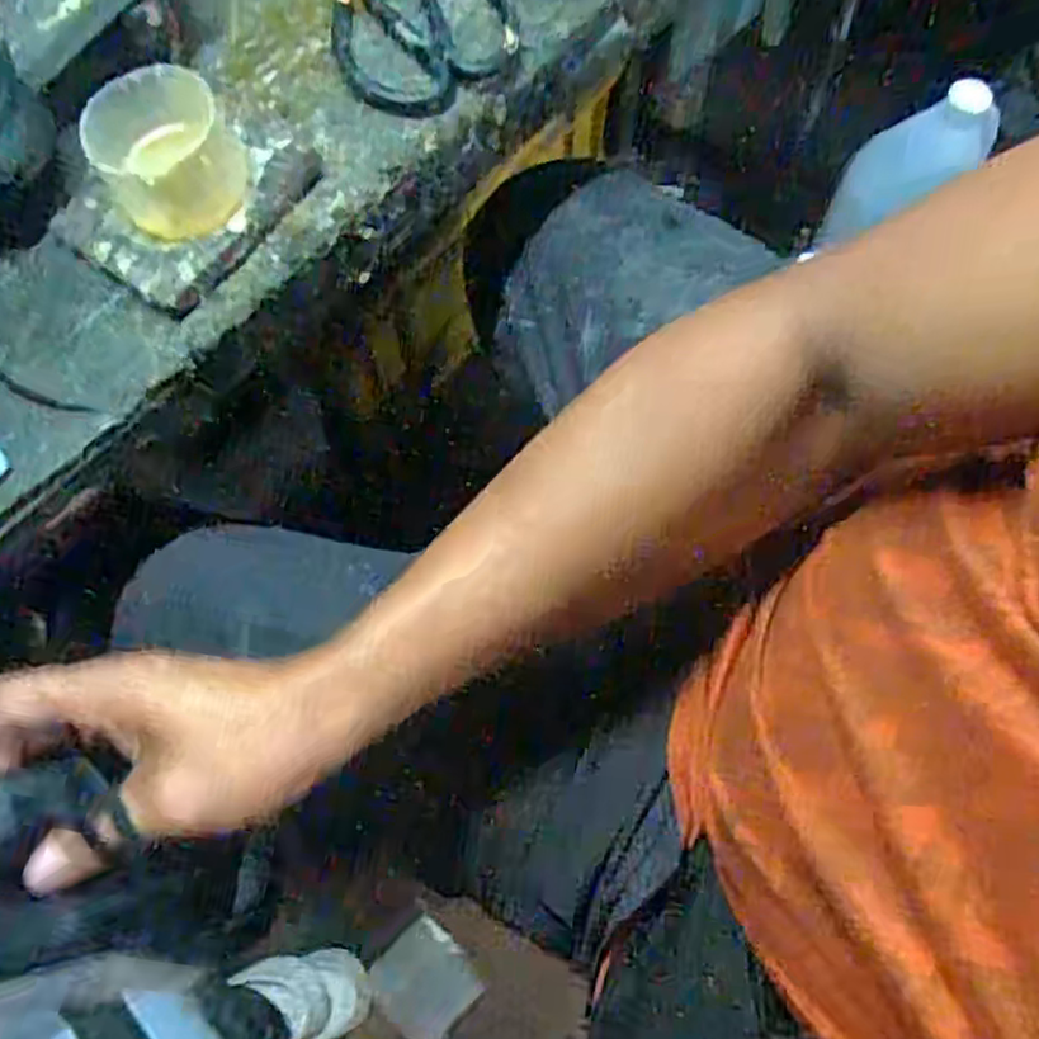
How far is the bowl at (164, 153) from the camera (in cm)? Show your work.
Opposite edges: (121, 76), (214, 235)
Real size: about 9.6 cm
Size in pixels = sqrt((214 - 121)^2 + (235 - 76)^2) = 184 px
Focal length: about 910 px
Depth = focal length * real size / size in pixels = 910 * 9.6 / 184 = 47.5 cm
